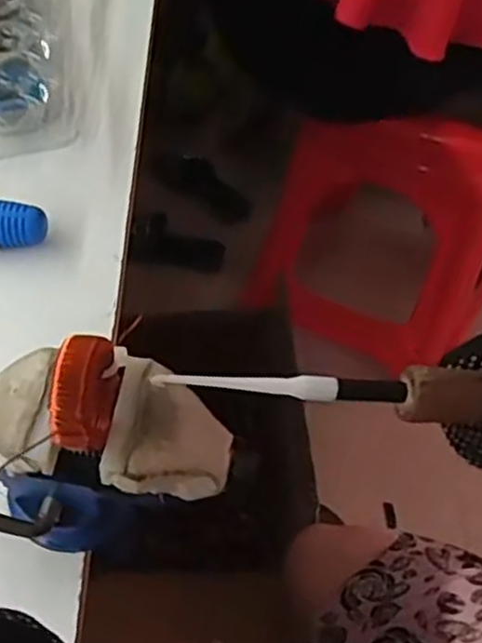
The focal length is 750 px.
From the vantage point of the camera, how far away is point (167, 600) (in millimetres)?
865

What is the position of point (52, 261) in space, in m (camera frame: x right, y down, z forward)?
(-0.115, -0.036, 0.456)

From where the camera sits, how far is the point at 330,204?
143.4 centimetres

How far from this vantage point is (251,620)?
87.8cm

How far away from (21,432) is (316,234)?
1.213 metres

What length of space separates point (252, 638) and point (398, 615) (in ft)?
1.127

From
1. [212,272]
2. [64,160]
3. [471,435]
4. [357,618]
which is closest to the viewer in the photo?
[471,435]

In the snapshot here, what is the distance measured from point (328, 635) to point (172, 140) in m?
1.316

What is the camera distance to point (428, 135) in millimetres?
1008

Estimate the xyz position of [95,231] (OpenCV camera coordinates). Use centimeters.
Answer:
(-9.1, -5.4, 46.9)

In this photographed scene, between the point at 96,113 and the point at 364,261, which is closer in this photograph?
the point at 96,113

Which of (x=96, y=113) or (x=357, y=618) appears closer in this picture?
(x=96, y=113)

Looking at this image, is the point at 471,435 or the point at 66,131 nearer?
the point at 471,435

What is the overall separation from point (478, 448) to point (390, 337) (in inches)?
35.95

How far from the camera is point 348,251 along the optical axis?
1.483m

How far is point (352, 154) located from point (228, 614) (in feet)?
1.980

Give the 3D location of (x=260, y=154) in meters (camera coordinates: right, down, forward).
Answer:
(0.031, -0.352, 1.764)

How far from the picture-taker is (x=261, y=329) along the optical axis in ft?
2.870

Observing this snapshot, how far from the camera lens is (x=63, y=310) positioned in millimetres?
439

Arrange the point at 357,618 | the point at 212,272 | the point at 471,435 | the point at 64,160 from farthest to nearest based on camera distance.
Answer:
the point at 212,272
the point at 357,618
the point at 64,160
the point at 471,435

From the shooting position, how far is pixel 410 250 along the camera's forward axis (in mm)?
1492

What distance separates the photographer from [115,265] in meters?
0.457

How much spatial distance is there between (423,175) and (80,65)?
586mm
